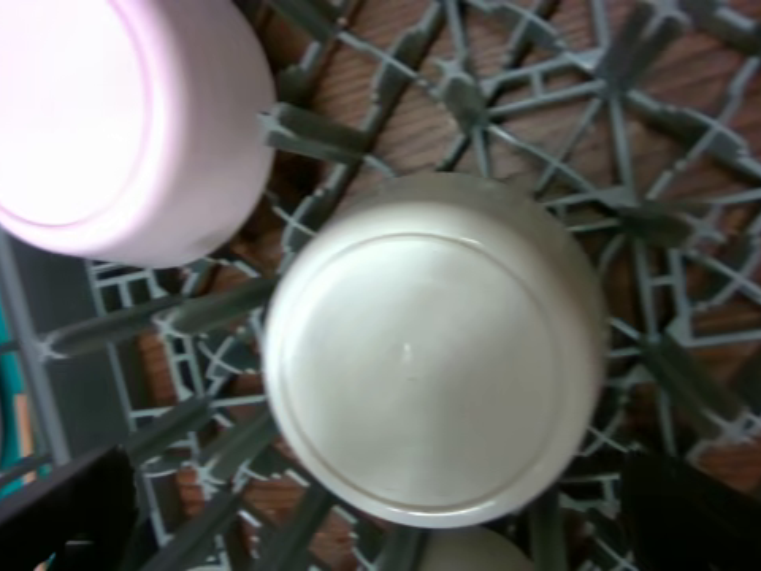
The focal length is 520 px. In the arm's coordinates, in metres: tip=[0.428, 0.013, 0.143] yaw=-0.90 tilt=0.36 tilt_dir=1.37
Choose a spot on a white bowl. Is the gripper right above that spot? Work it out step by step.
White bowl: at (436, 330)
Going straight down, the gripper lands at: (420, 381)
Error right in the picture ≈ 0.005 m
Error up in the picture ≈ 0.015 m
Picture right, in the arm's axes = (cos(yaw), sin(yaw)) = (cos(-0.90), sin(-0.90)) = (0.622, -0.783)
Picture up, in the arm's axes = (-sin(yaw), cos(yaw)) = (0.783, 0.622)
Move = error right * picture right + error up * picture up = 0.005 * (0.622, -0.783) + 0.015 * (0.783, 0.622) = (0.015, 0.005) m
New position = tip + move = (0.428, 0.013) + (0.015, 0.005) = (0.443, 0.018) m
Length of the move = sqrt(0.015^2 + 0.005^2) = 0.016 m
Lined up (within 0.02 m)? 0.016 < 0.02, so yes
